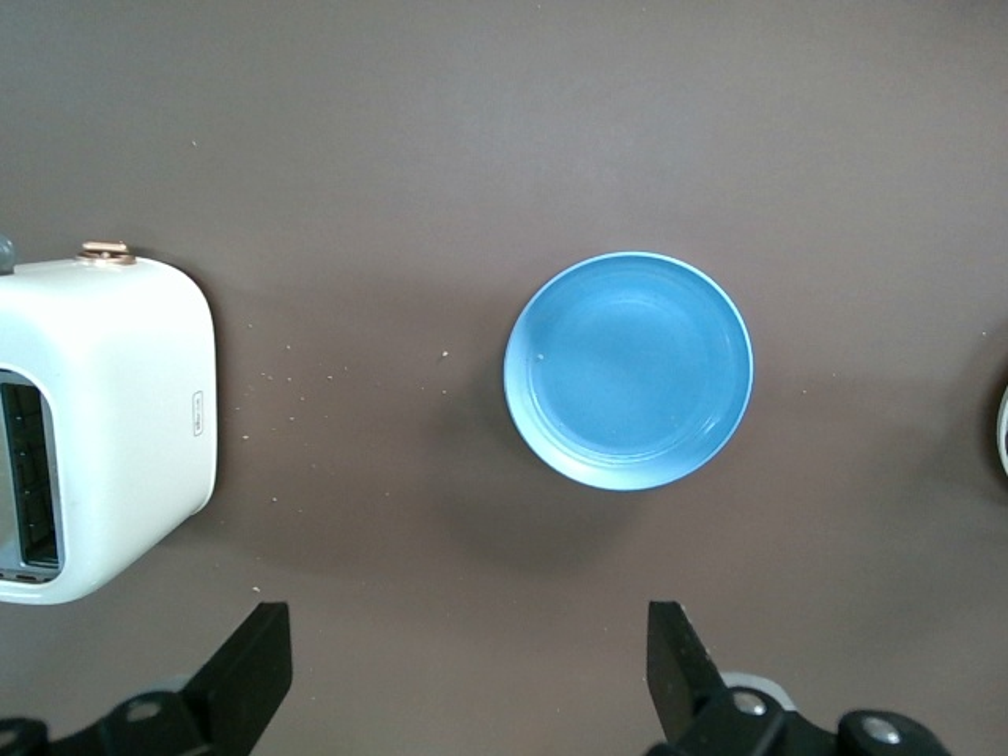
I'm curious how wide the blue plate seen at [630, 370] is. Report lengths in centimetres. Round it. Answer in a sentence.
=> The width of the blue plate seen at [630, 370] is 20 centimetres.
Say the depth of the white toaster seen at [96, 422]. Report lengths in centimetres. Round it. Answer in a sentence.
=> Relative to the camera, the white toaster seen at [96, 422] sits at a depth of 38 centimetres.
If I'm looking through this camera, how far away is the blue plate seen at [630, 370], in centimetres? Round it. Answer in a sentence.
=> The blue plate seen at [630, 370] sits 51 centimetres from the camera.
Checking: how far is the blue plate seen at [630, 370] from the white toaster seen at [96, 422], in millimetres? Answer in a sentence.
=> A straight line from the blue plate seen at [630, 370] to the white toaster seen at [96, 422] would be 385 millimetres long.
